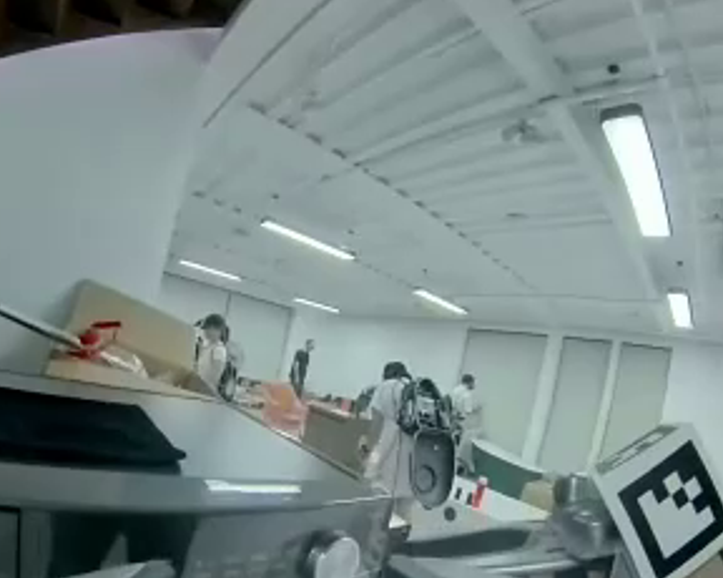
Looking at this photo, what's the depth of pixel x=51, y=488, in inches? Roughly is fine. Approximately 7 in.
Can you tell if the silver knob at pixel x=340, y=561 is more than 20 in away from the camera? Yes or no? No.
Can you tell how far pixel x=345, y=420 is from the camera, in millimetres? 4400 mm.
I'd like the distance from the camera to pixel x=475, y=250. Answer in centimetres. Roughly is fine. Pixel x=475, y=250 sits about 422 cm away.
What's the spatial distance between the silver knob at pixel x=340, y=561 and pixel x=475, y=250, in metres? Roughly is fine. It's about 4.16 m.
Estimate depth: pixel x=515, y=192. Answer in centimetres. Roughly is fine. I'd say 305 cm.
